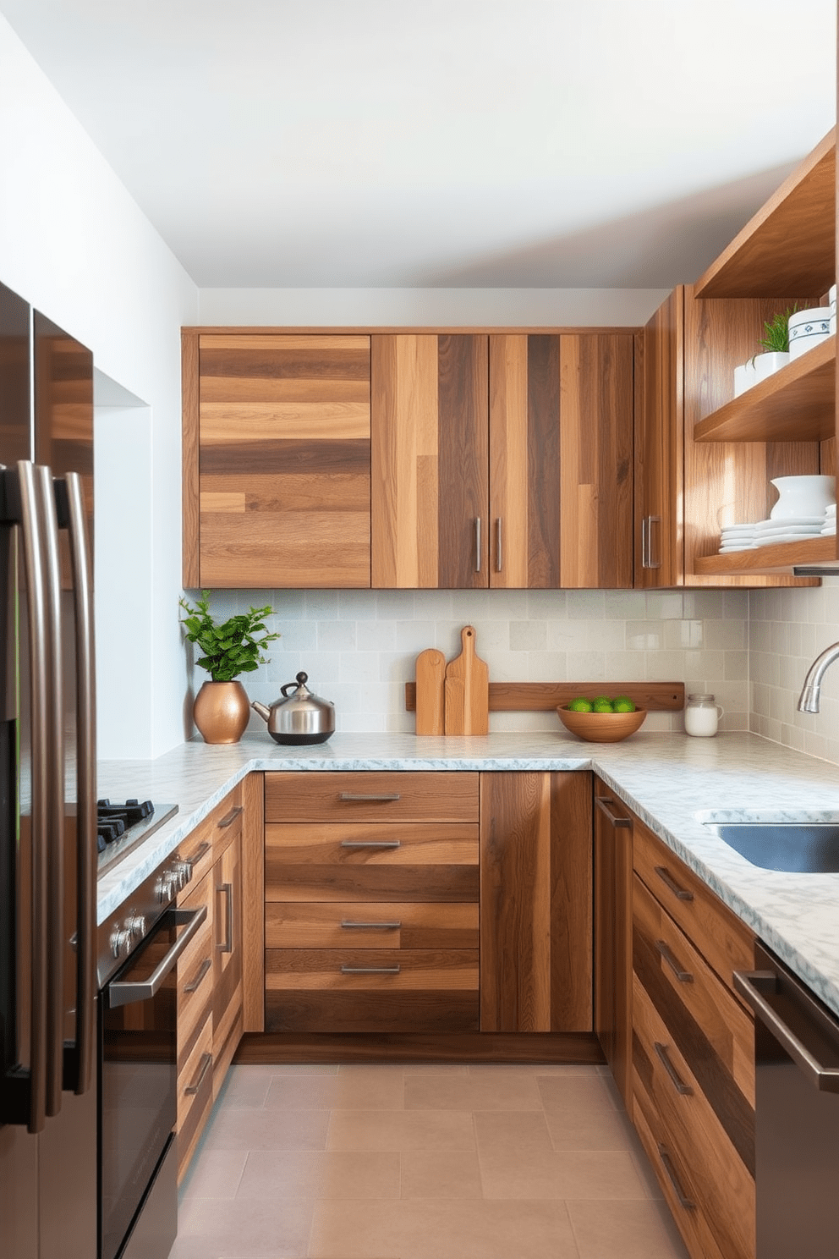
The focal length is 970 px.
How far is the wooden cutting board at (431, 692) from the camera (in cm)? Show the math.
Edge pixels: (431, 648), (429, 735)
Real size ≈ 31.3 cm
Size in pixels = √((431 - 429)² + (735 - 648)²) = 87 px
Depth = focal length × real size / size in pixels = 970 × 31.3 / 87 = 349.0 cm
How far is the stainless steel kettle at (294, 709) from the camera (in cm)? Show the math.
Edge pixels: (283, 685), (321, 743)
Real size ≈ 22.9 cm
Size in pixels = √((321 - 283)² + (743 - 685)²) = 69 px
Depth = focal length × real size / size in pixels = 970 × 22.9 / 69 = 321.9 cm
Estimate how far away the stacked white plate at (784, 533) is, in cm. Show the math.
Edge pixels: (754, 534), (824, 523)
Real size ≈ 16.7 cm
Size in pixels = √((824 - 754)² + (534 - 523)²) = 71 px
Depth = focal length × real size / size in pixels = 970 × 16.7 / 71 = 228.2 cm
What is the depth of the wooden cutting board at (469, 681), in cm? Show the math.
Edge pixels: (466, 625), (466, 735)
Real size ≈ 39.5 cm
Size in pixels = 735 - 625 = 110 px
Depth = focal length × real size / size in pixels = 970 × 39.5 / 110 = 348.3 cm
